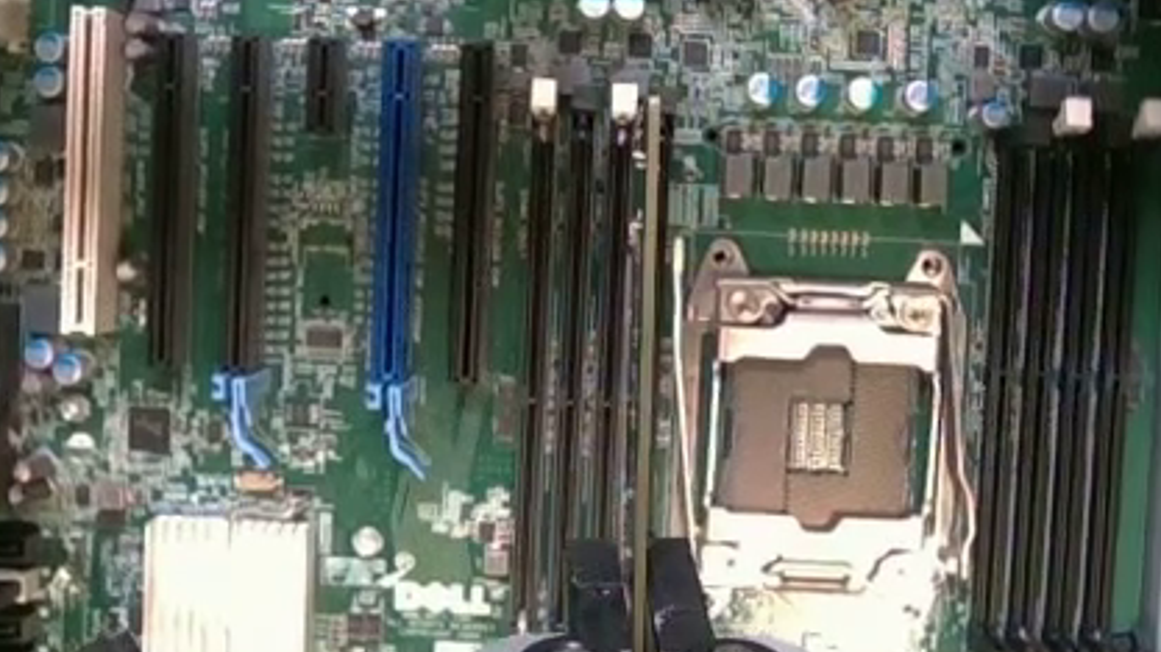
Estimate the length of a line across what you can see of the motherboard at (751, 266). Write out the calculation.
Real size: about 31.1 cm
Opposite edges: (10, 305), (1158, 246)
Size in pixels = sqrt((1158 - 10)^2 + (305 - 246)^2) = 1150 px
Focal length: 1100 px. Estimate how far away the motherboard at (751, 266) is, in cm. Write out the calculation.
Distance from the camera = focal length * real size / size in pixels = 1100 * 31.1 / 1150 = 29.7 cm
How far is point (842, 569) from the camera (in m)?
0.293
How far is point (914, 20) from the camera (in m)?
0.292
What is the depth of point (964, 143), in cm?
29.2
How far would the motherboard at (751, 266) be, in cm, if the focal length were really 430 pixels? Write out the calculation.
Distance from the camera = focal length * real size / size in pixels = 430 * 31.1 / 1150 = 11.6 cm
